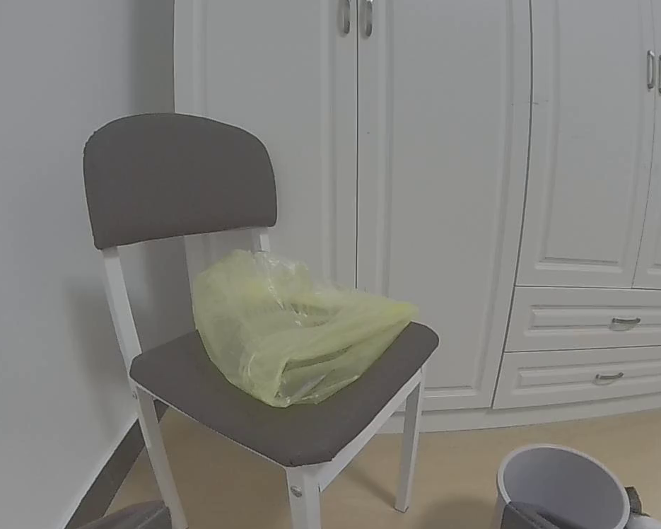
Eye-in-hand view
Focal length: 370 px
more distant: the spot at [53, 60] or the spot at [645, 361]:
the spot at [645, 361]
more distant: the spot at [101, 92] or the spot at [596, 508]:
the spot at [101, 92]
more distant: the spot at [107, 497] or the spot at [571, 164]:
the spot at [571, 164]
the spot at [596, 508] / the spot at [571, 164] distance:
75.9 cm
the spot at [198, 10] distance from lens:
71.6 cm
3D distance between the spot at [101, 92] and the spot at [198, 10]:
30.3 cm
